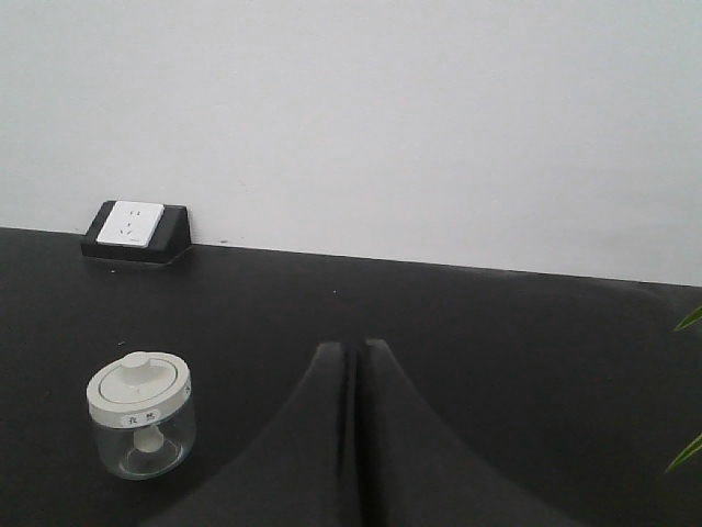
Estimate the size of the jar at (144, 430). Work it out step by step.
Real size ~ 10.6 cm
Edges: (133, 351), (151, 478)
Size in the image = sqrt((151 - 133)**2 + (478 - 351)**2) = 128 px
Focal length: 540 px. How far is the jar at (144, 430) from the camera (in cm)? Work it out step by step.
Depth = focal length * real size / size in the image = 540 * 10.6 / 128 = 44.7 cm
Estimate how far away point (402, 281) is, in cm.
80.2
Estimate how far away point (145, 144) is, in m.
0.877
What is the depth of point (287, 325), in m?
0.688
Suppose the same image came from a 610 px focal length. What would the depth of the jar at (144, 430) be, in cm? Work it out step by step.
Depth = focal length * real size / size in the image = 610 * 10.6 / 128 = 50.5 cm
